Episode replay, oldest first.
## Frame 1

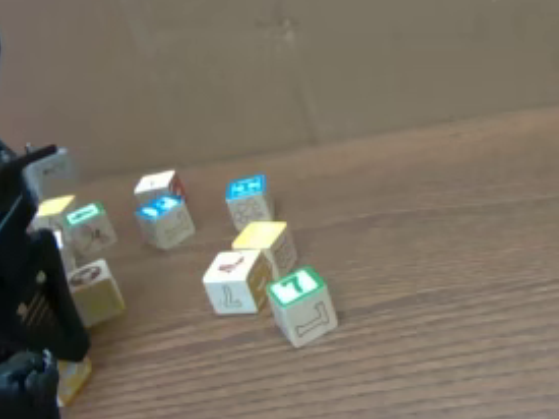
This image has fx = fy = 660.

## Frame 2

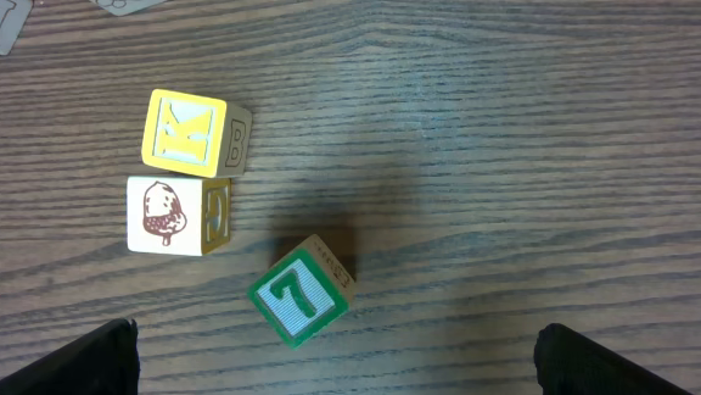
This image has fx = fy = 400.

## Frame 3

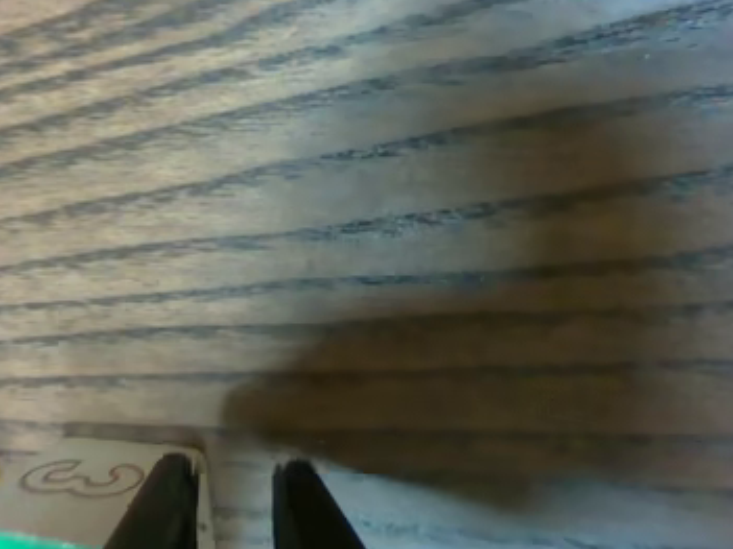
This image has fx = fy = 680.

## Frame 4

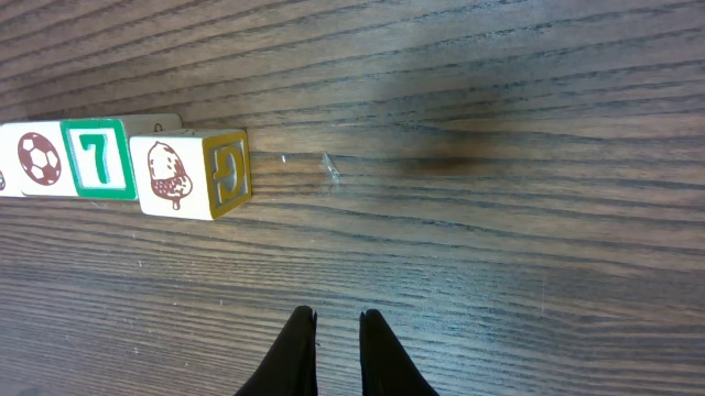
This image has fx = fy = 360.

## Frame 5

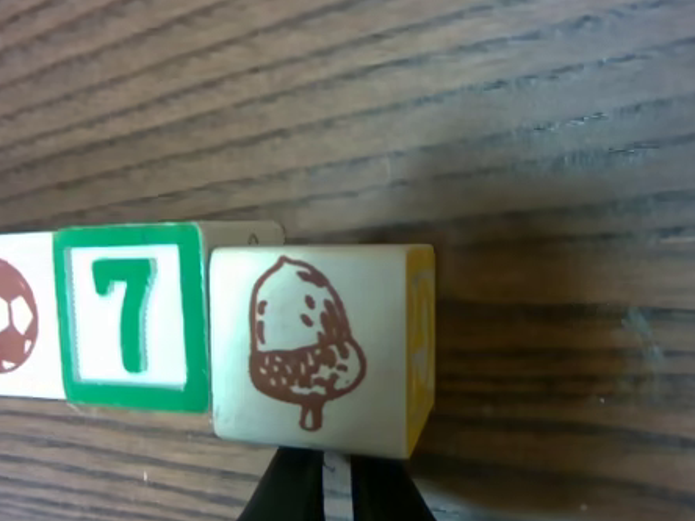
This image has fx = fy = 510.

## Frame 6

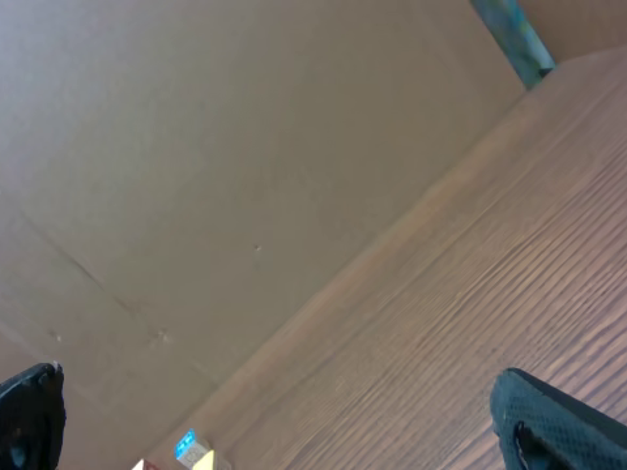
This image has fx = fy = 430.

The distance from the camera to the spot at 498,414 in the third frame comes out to 99 millimeters.
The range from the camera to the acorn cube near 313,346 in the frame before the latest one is 73 millimeters.
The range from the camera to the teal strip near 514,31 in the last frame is 674 millimeters.
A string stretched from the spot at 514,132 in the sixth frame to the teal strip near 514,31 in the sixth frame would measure 201 millimeters.
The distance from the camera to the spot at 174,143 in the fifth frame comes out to 113 millimeters.
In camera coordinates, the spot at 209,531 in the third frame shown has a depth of 71 millimeters.
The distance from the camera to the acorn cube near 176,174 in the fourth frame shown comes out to 123 millimeters.
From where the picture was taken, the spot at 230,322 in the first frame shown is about 445 millimeters away.
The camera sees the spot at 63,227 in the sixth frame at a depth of 554 millimeters.
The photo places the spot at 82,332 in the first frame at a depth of 435 millimeters.
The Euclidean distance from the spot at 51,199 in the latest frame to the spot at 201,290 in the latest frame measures 237 millimeters.
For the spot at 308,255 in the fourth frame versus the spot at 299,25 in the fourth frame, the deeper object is the spot at 308,255 in the fourth frame.
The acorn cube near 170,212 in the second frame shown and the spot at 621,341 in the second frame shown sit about 194 millimeters from each other.
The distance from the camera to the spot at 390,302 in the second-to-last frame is 70 millimeters.
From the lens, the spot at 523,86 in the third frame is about 90 millimeters away.
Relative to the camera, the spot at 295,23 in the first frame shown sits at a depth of 601 millimeters.
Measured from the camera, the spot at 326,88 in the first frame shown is 627 millimeters away.
